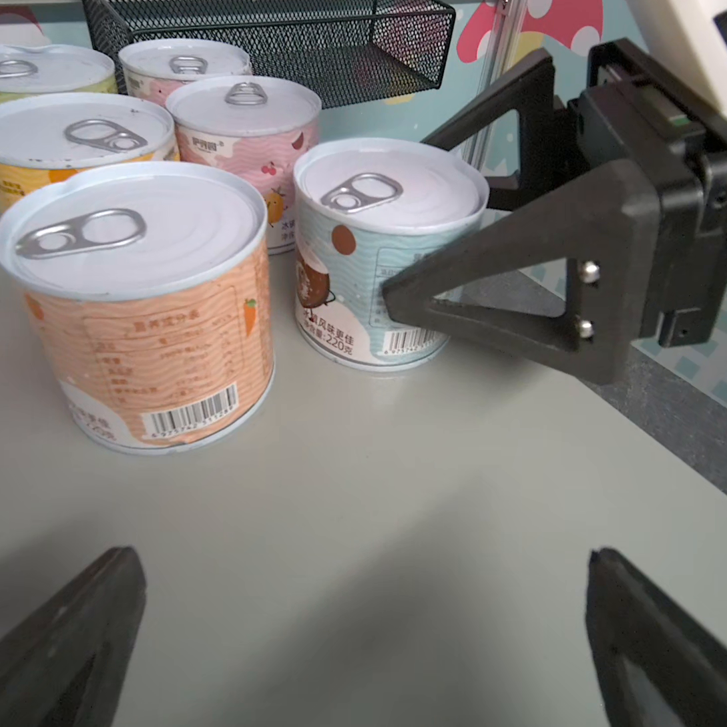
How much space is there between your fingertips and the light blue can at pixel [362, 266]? About 92 mm.
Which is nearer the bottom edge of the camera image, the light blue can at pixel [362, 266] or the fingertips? The fingertips.
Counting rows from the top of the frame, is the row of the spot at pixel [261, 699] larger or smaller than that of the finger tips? Larger.
